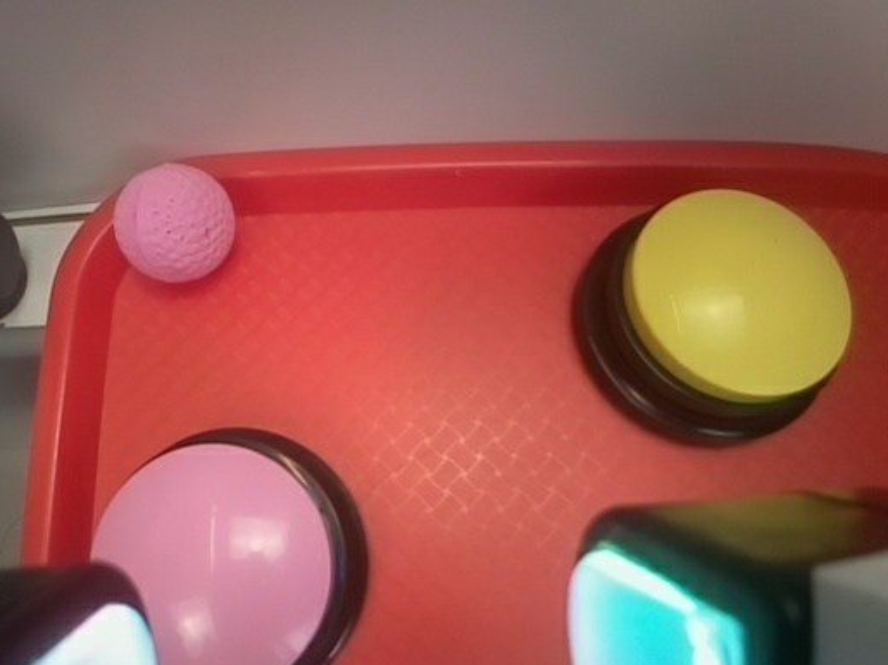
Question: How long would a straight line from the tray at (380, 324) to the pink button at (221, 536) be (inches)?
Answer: 3.6

